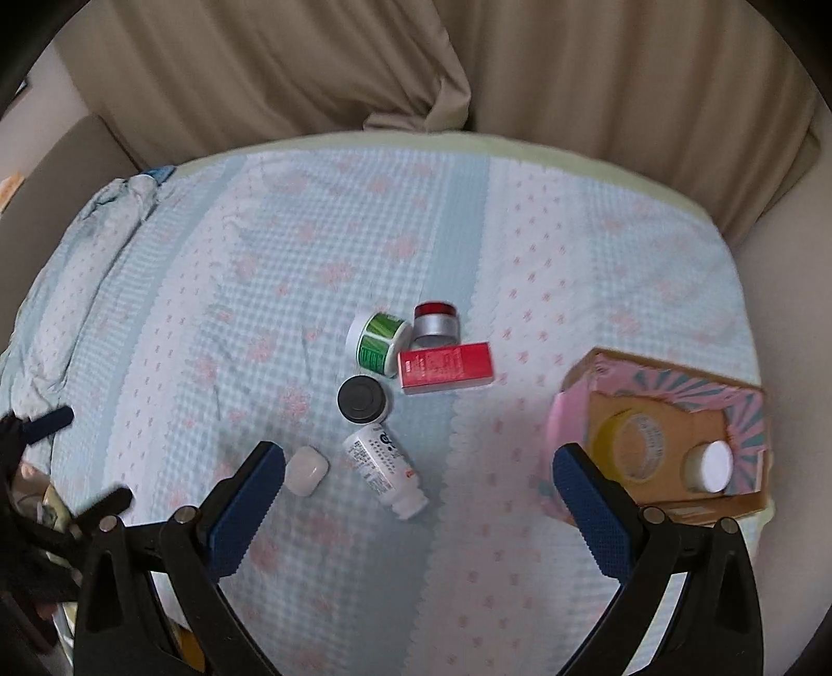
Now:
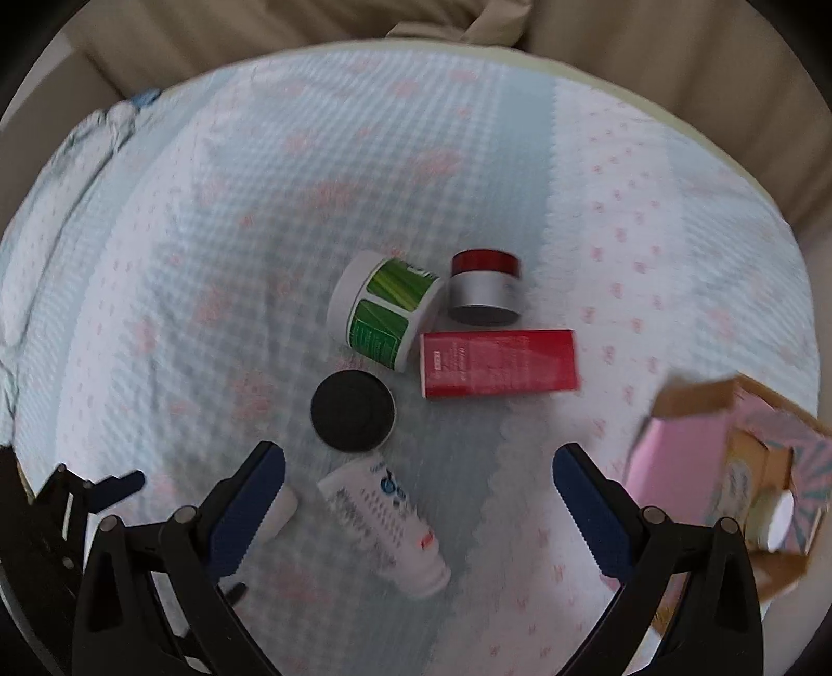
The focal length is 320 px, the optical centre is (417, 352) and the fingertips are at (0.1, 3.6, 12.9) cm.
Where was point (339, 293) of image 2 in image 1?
[350, 335]
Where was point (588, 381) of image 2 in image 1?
[509, 375]
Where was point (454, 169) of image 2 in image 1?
[415, 249]
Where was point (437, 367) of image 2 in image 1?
[408, 370]
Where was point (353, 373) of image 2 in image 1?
[361, 377]
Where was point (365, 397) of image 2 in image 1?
[368, 389]
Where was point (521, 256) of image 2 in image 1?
[457, 303]
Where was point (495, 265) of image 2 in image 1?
[439, 310]
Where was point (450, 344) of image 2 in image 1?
[414, 357]
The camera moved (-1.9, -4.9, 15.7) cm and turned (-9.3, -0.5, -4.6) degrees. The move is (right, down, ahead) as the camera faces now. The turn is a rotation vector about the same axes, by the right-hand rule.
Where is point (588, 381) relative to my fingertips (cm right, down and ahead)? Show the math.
Same point in image 1: (509, 375)
Lens distortion: too large to triangulate
Estimated depth ~ 22.9 cm
Right of the camera ~ 13.7 cm
Down from the camera ~ 2.3 cm
Offset = (right, down, depth) - fingertips = (13.7, 2.3, 22.9) - (0.1, 3.6, 12.9) = (13.6, -1.3, 10.0) cm
Would the fingertips close on that exact spot? no
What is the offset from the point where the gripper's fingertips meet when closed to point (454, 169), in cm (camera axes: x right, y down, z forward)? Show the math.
Same point in image 1: (415, 249)
Lens distortion: too large to triangulate
Estimated depth ~ 27.3 cm
Right of the camera ~ 3.6 cm
Down from the camera ~ -17.8 cm
Offset = (right, down, depth) - fingertips = (3.6, -17.8, 27.3) - (0.1, 3.6, 12.9) = (3.5, -21.4, 14.4) cm
Would the fingertips close on that exact spot? no
